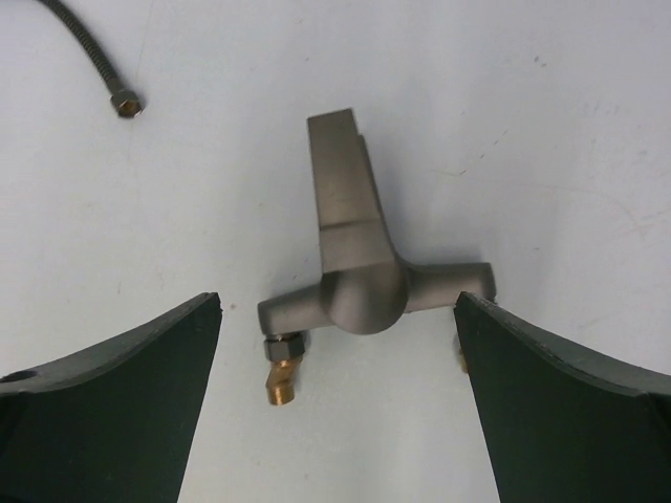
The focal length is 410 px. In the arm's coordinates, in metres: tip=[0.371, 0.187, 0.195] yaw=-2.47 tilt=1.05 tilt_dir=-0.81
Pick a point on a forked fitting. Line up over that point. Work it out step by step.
Forked fitting: pixel (367, 287)
Where the gripper would land: (360, 306)
Error right in the image ≈ 0.004 m
Error up in the image ≈ 0.010 m
Image right, in the arm's axes = (cos(yaw), sin(yaw)) = (cos(-2.47), sin(-2.47)) = (-0.783, -0.622)
Image up, in the arm's axes = (-sin(yaw), cos(yaw)) = (0.622, -0.783)
Move = error right × image right + error up × image up = 0.004 × (-0.783, -0.622) + 0.010 × (0.622, -0.783) = (0.003, -0.010) m
Target = tip + move = (0.371, 0.187) + (0.003, -0.010) = (0.374, 0.177) m
Distance to move = √(0.003² + (-0.010)²) = 0.010 m
Lined up before moving (within 0.02 m)? 0.010 < 0.02, so yes
